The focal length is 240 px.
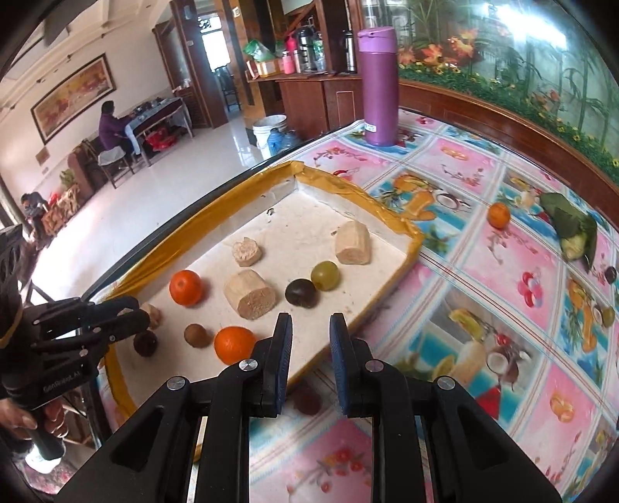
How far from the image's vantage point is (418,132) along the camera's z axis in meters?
0.387

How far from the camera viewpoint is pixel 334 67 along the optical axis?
44.18 inches

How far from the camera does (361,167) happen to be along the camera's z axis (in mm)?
332

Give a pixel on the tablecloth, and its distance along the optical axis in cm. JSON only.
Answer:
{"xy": [483, 317], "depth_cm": 16.5}

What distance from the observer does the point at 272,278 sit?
0.227m

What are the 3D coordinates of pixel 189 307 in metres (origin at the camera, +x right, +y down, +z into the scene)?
(-0.119, 0.049, 0.217)

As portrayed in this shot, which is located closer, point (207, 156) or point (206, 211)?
point (206, 211)

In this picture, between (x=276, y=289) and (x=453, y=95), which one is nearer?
(x=276, y=289)

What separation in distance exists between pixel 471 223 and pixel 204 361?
31.9 cm

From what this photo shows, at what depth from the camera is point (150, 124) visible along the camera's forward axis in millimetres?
2353

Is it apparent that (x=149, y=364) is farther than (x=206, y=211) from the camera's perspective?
No

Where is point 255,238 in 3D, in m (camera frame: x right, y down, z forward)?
(-0.058, -0.022, 0.261)

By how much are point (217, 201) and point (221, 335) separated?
147 millimetres

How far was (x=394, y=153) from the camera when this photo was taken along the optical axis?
0.351 m

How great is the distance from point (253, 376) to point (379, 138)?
40.9 centimetres

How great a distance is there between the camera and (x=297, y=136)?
1.564 meters

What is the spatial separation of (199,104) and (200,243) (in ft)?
12.569

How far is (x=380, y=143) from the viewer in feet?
1.210
